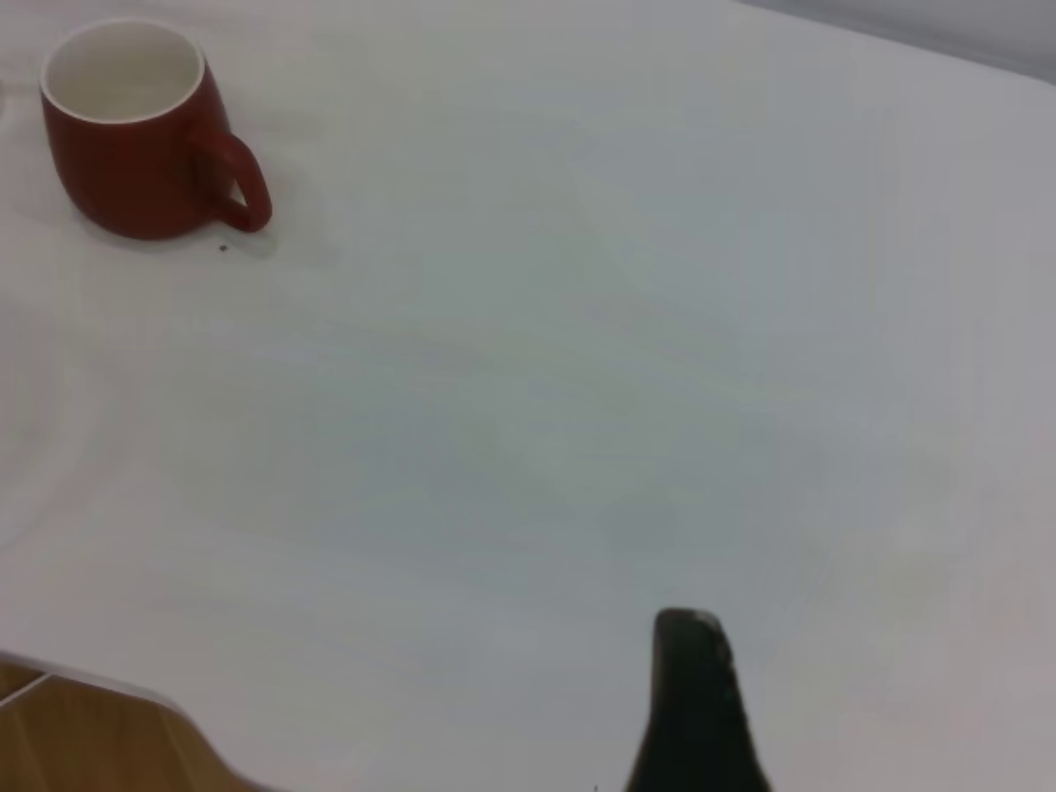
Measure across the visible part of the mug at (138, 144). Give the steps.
True size: about 9.3 cm
Opposite edges: (63, 182), (221, 103)
Size in pixels = sqrt((221 - 63)^2 + (182 - 103)^2) = 177 px
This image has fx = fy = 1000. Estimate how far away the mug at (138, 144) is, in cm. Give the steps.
Depth = focal length * true size / size in pixels = 1000 * 9.3 / 177 = 52.5 cm
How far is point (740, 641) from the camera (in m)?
0.479
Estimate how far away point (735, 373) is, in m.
0.558
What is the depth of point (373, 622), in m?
0.468
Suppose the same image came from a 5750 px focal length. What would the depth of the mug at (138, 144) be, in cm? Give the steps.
Depth = focal length * true size / size in pixels = 5750 * 9.3 / 177 = 302.1 cm
